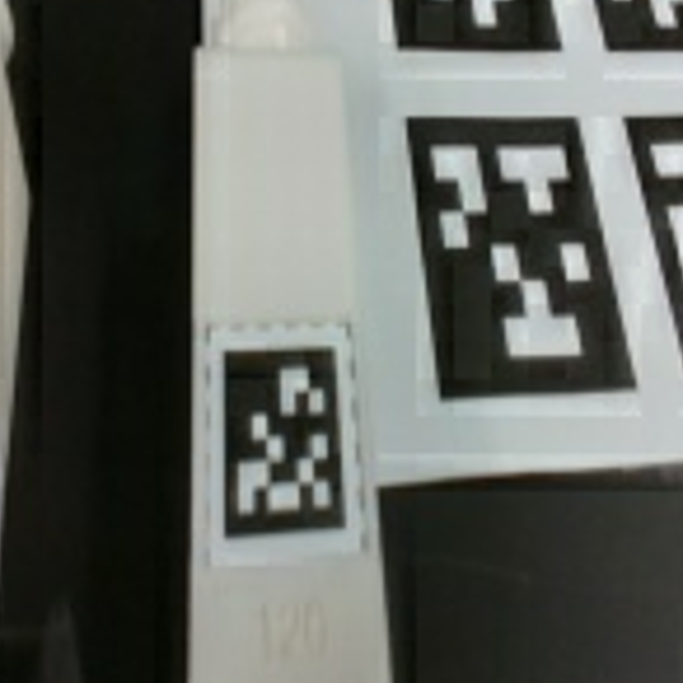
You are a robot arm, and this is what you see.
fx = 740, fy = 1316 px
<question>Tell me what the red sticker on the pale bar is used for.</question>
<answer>The sticker is black and white, not red</answer>
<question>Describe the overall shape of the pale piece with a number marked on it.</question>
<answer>Long and narrow, like a bar</answer>
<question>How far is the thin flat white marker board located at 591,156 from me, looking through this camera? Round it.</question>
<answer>Somewhere near 0.20 meters.</answer>
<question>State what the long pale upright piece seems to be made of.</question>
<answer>It seems to be made of white plastic.</answer>
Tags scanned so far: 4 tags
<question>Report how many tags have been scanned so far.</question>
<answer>4 tags</answer>
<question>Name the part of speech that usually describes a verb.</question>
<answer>An adverb</answer>
